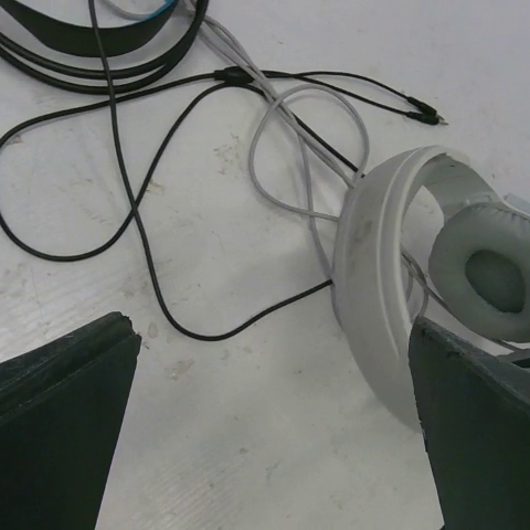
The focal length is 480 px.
Is the white-grey headset seen at (368, 254) leftwards compared to the claw?
no
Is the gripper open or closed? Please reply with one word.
Open
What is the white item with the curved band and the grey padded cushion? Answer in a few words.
A pair of headphones
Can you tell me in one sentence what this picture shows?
A gripper's two dark jaws reach over a scuffed white surface holding white headphones with grey padding, tangled black and grey cables, and a dark curved band at the top left.
side-to-side offset of the plug seen at (426, 110) from fingertips
Report lengths in m.
right 0.14 m
